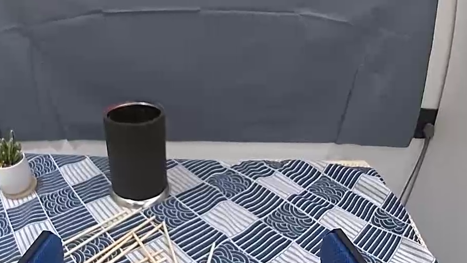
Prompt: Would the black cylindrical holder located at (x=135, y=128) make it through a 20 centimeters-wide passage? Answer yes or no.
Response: yes

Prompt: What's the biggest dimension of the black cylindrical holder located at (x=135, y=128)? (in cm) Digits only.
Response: 18.8

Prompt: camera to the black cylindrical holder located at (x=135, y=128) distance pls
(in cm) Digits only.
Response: 50.1

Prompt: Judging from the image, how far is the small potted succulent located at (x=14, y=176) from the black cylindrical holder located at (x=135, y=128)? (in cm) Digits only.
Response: 27.5

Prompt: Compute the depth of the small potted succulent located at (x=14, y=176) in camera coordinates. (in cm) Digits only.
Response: 55.5

